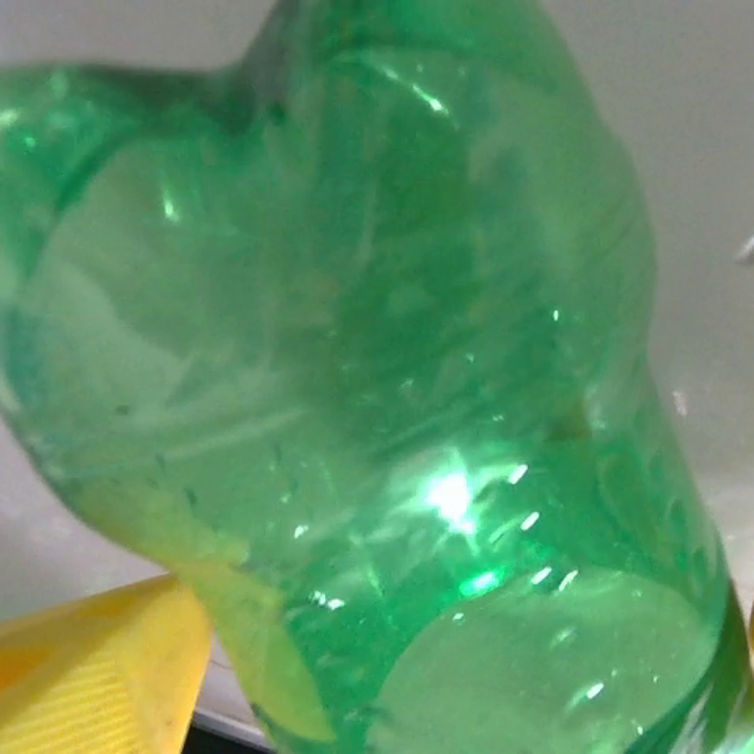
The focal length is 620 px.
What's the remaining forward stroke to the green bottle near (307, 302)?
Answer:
0.009 m
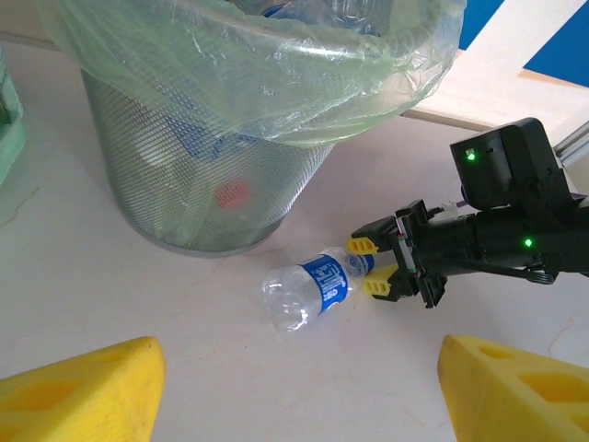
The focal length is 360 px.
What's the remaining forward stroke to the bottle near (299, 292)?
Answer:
0.213 m
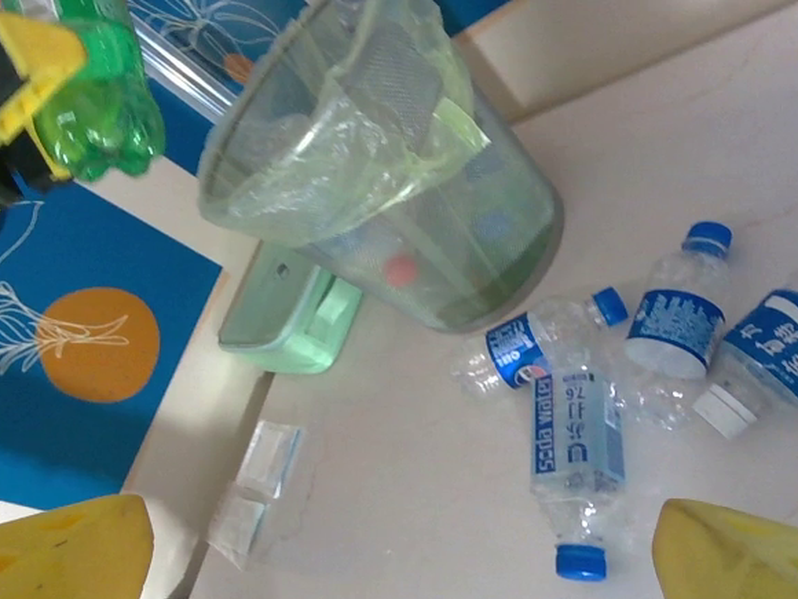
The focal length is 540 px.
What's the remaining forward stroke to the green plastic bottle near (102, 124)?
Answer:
0.233 m
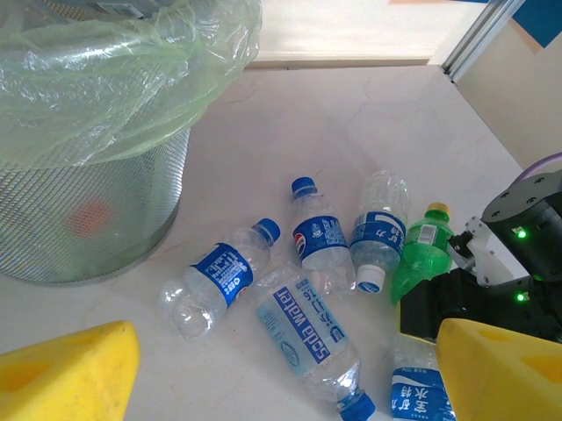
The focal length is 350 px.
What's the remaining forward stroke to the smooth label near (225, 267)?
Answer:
0.204 m
